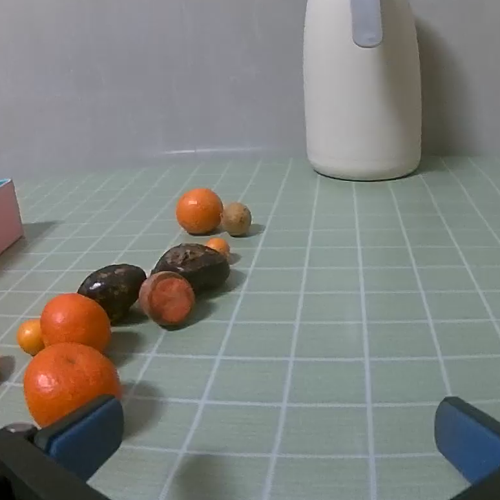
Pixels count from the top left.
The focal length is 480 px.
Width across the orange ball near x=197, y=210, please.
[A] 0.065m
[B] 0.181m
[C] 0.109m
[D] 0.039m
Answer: [D] 0.039m
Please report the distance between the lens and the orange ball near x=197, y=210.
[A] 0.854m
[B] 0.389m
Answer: [B] 0.389m
